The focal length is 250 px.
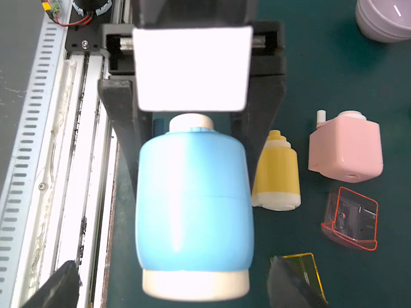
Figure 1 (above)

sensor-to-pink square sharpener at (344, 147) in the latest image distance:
33.5 centimetres.
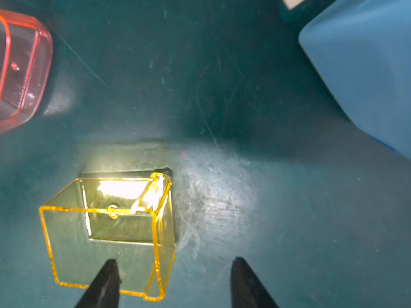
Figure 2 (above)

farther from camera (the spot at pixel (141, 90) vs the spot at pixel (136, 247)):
The spot at pixel (136, 247).
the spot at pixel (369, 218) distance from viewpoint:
14.7 centimetres.
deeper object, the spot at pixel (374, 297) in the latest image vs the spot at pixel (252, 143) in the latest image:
The spot at pixel (374, 297) in the latest image.
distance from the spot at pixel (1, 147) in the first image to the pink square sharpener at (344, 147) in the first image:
45.8 centimetres.
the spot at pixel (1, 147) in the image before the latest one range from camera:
33.1 centimetres.
